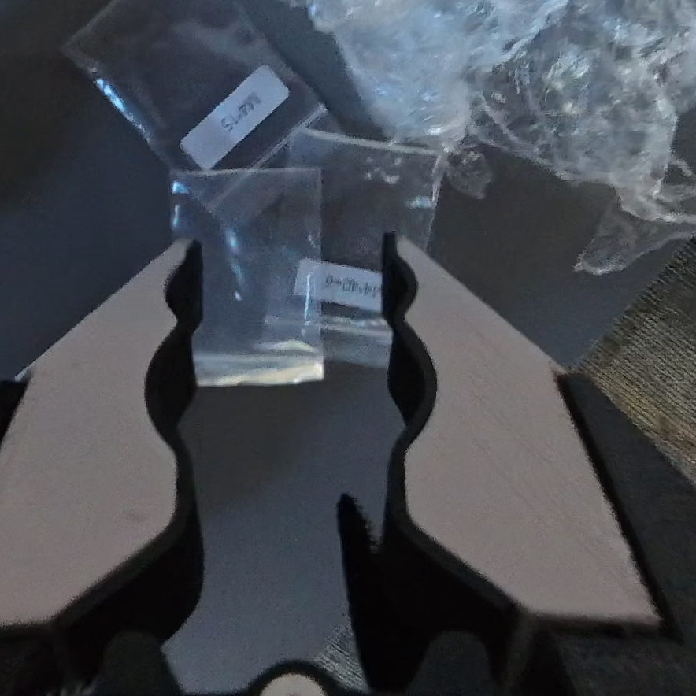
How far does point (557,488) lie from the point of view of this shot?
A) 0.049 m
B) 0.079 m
B
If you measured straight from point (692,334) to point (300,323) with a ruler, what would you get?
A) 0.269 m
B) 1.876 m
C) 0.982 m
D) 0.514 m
C
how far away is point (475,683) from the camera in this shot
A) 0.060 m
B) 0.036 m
A
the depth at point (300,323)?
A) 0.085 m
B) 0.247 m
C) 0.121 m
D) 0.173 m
D
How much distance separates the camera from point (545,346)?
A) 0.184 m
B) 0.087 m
A
